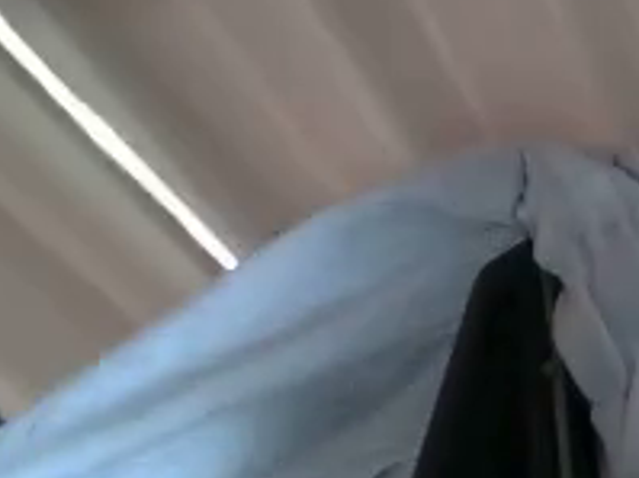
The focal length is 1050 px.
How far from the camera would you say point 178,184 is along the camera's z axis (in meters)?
0.898

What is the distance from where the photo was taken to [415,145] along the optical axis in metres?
0.957

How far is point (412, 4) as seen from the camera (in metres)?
0.855

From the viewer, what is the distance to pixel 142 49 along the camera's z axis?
81.6 centimetres

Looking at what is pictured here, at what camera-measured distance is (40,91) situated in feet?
2.669

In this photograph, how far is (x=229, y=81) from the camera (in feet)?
2.823

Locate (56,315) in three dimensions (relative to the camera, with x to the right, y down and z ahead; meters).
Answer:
(-0.234, 0.072, 1.010)

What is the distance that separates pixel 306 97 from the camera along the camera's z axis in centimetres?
88.7

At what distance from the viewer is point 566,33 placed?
0.925m

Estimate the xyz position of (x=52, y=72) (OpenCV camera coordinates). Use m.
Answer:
(-0.183, -0.116, 0.798)

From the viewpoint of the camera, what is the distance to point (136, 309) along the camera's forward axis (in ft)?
3.404

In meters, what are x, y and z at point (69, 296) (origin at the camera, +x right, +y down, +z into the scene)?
(-0.221, 0.054, 1.002)
